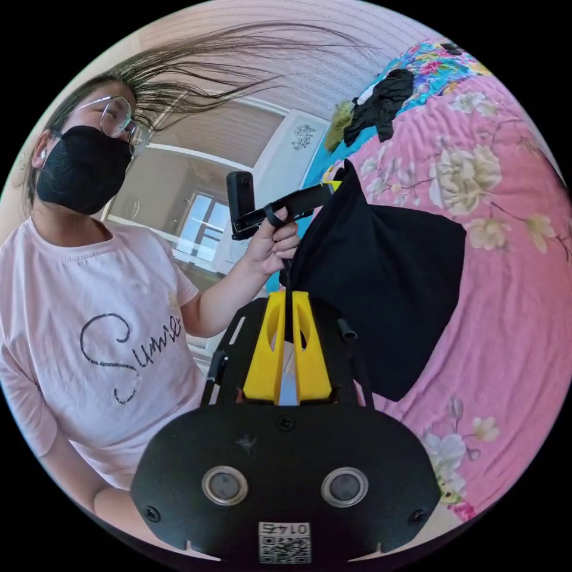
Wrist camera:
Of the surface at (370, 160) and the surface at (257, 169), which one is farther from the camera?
The surface at (257, 169) is the farther one.

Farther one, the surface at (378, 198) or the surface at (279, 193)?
I think the surface at (279, 193).

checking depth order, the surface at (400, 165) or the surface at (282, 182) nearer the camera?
the surface at (400, 165)

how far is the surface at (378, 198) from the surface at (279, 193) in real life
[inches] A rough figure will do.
About 56 inches apart.

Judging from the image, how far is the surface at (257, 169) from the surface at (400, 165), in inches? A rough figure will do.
About 64 inches, straight-line.

